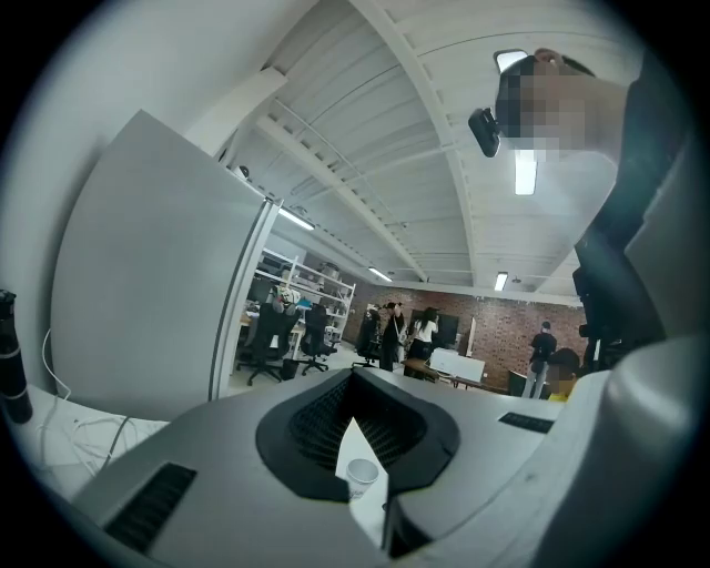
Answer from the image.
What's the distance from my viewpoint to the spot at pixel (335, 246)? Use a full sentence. The estimated depth of the spot at pixel (335, 246) from the camera is 4286 mm.
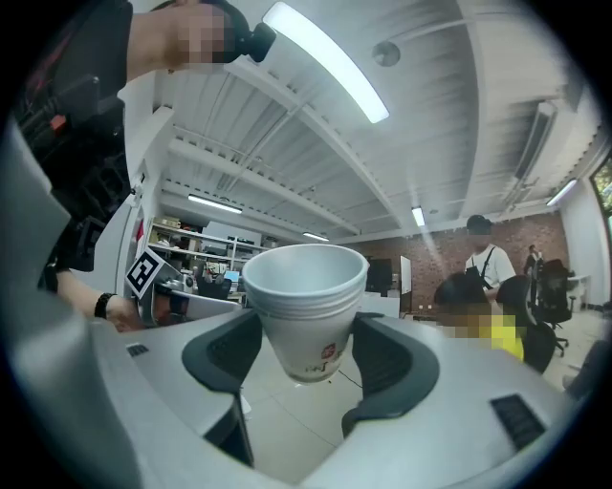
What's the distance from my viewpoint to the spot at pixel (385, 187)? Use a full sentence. The estimated depth of the spot at pixel (385, 187) from the camera is 2498 mm.
